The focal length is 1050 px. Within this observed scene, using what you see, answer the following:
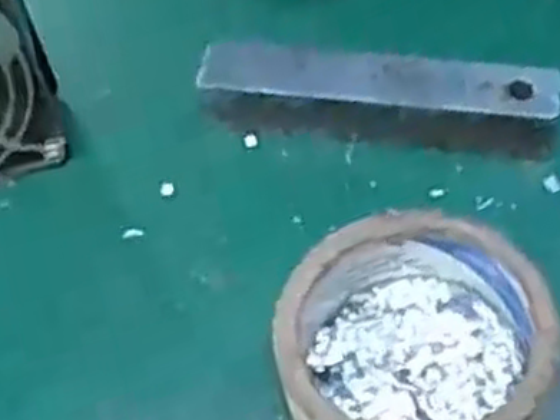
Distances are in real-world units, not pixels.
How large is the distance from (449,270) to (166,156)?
0.126 meters

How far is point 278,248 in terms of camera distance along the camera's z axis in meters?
0.390

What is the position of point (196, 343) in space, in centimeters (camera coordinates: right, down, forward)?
(-2.9, 4.7, 37.1)

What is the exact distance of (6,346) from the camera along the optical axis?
383mm

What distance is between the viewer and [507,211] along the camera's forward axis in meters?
0.389

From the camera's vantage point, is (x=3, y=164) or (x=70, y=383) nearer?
(x=70, y=383)

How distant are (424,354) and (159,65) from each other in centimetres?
18.3

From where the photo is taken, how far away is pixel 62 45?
1.540ft

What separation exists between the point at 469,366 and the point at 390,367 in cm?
2.6

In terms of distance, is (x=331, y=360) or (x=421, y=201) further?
(x=421, y=201)

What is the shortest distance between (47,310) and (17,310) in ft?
0.038

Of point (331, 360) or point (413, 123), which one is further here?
point (413, 123)

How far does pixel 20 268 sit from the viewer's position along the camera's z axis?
0.401 metres

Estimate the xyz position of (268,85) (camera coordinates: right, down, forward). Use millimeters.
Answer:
(-4, -48, 404)

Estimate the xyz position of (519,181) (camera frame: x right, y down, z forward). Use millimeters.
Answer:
(91, -11, 394)

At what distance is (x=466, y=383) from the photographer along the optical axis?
0.343 metres

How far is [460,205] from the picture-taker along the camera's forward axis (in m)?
0.394

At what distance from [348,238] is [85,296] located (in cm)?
10.9

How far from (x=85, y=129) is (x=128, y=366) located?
113 millimetres

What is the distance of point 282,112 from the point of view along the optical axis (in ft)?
1.379

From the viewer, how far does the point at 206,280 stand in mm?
386
